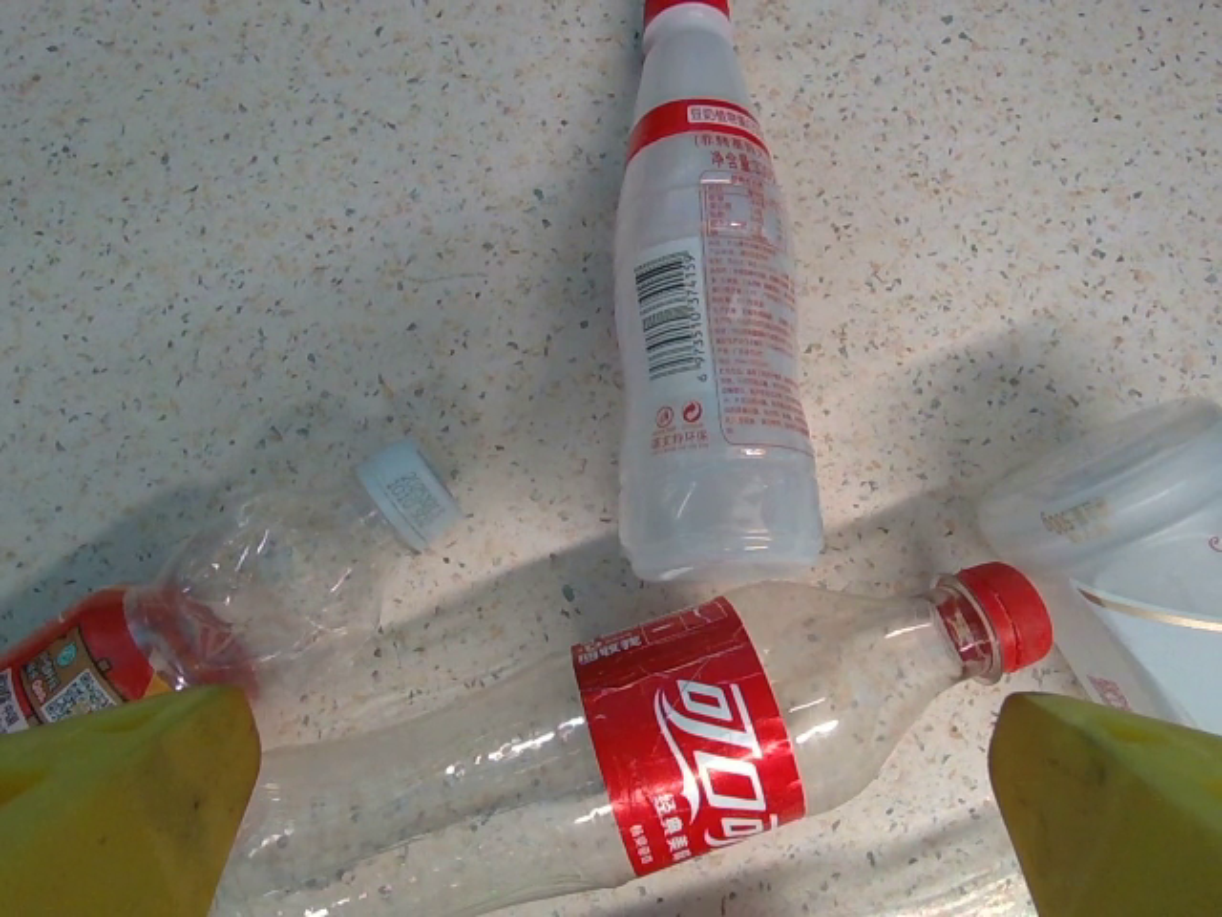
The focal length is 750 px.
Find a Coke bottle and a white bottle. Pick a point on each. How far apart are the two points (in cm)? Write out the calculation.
Coke bottle: at (688, 757), depth ≈ 17.4 cm
White bottle: at (709, 323), depth ≈ 19.8 cm
Gap in the image plane ≈ 10.6 cm
Depth gap = 19.8 − 17.4 = 2.4 cm
Distance = √(gap in the image plane² + depth gap²) = √(10.6² + 2.4²) = 10.9 cm
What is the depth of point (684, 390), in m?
0.195
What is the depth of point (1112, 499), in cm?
18.6
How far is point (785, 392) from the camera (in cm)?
19.9
